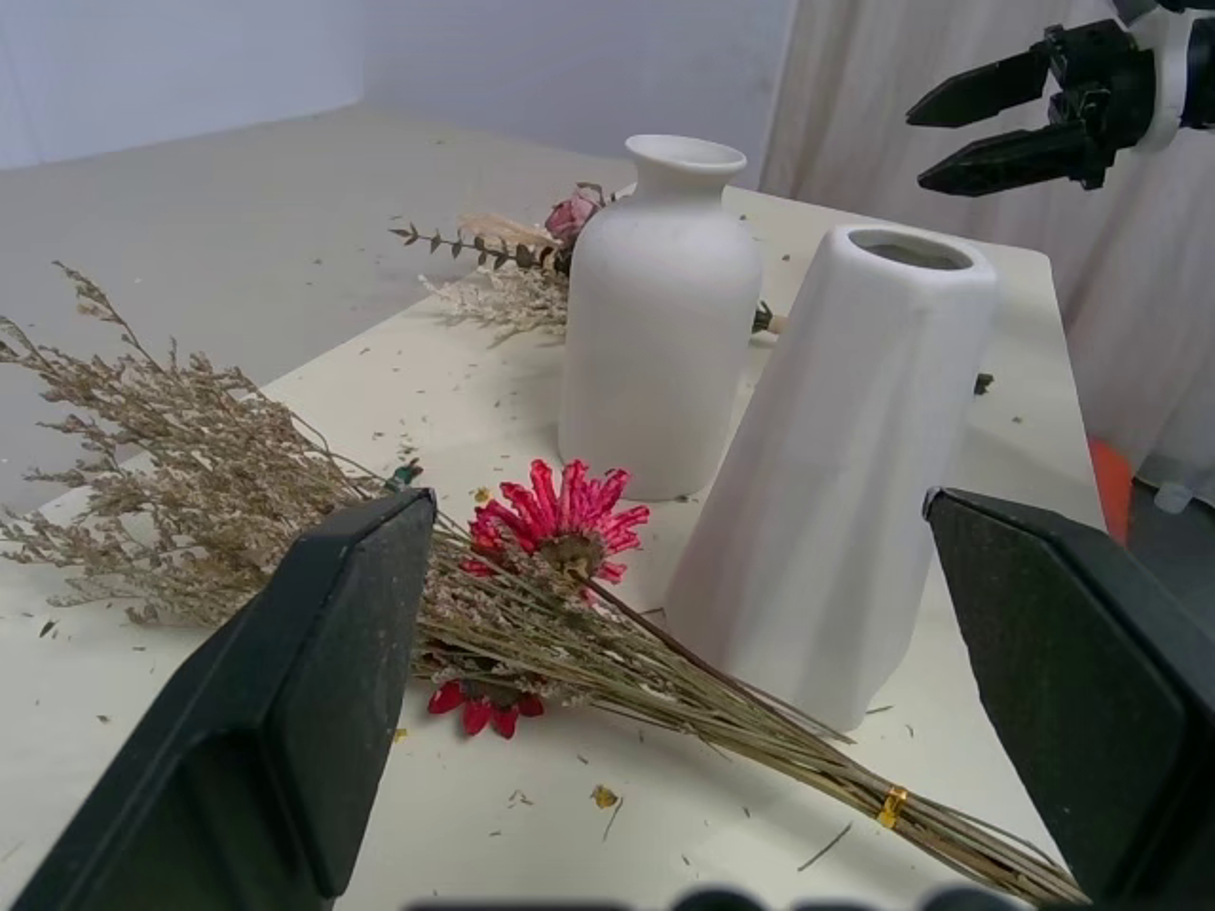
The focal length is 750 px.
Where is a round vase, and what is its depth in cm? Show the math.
Location: (665, 276)
Edges: (570, 307), (749, 329)
Size in pixels = sqrt((749 - 570)^2 + (329 - 307)^2) = 180 px
Actual size: about 7.0 cm
Depth = focal length * actual size / size in pixels = 750 * 7.0 / 180 = 29.2 cm
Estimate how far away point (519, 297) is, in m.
0.469
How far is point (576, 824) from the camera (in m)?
0.203
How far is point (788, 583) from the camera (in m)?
0.201
